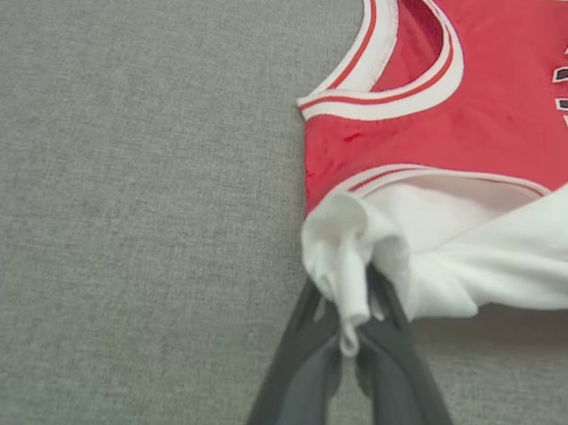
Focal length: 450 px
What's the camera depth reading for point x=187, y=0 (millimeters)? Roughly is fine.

265

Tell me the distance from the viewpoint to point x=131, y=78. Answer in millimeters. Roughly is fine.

222

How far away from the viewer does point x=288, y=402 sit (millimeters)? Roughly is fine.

66

